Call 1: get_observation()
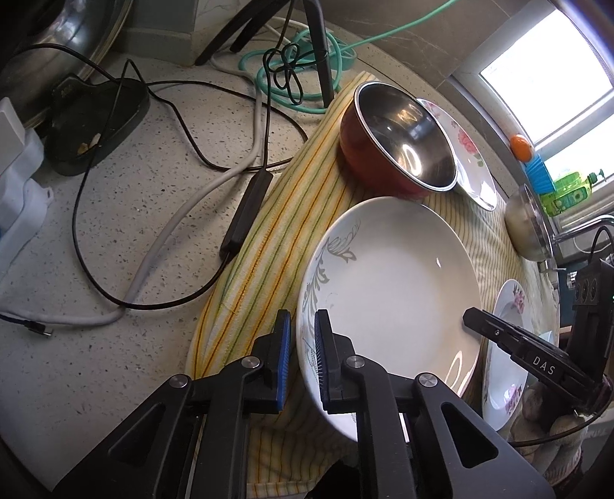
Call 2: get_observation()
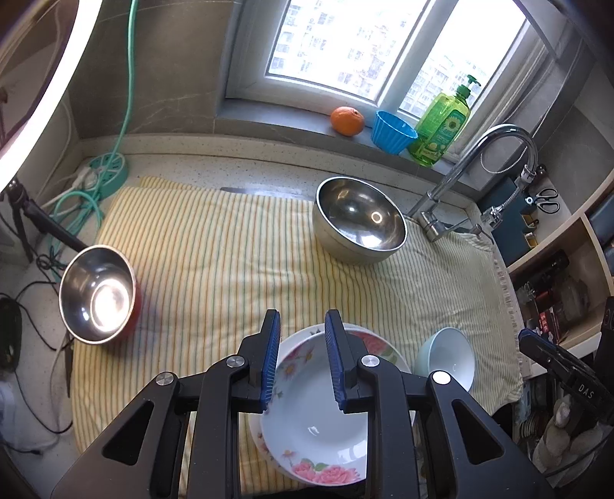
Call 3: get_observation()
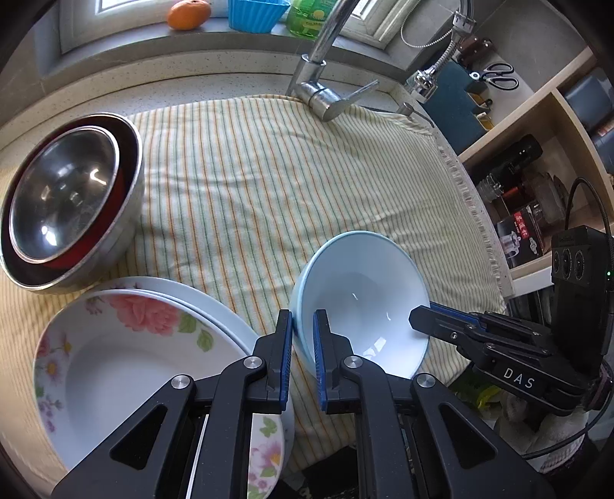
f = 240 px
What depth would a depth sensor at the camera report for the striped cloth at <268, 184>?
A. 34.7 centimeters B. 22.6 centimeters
B
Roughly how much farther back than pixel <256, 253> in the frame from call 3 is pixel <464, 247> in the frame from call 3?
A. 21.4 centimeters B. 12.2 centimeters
B
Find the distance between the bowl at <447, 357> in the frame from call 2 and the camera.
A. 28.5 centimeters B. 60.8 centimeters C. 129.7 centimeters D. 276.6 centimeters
A
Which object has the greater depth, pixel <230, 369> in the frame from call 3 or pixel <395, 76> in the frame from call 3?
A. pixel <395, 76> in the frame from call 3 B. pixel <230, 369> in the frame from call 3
A
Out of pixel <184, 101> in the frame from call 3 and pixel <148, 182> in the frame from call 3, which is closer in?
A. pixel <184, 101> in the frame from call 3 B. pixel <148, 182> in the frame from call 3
B
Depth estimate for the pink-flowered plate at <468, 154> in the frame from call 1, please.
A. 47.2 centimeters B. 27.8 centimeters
B
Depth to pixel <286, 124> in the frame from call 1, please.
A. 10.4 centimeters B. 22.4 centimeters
B
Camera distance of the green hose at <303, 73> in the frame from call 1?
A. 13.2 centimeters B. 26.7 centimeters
B
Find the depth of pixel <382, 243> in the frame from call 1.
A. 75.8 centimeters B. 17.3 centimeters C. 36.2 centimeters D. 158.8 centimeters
B
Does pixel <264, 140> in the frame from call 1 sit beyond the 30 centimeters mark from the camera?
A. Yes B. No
B
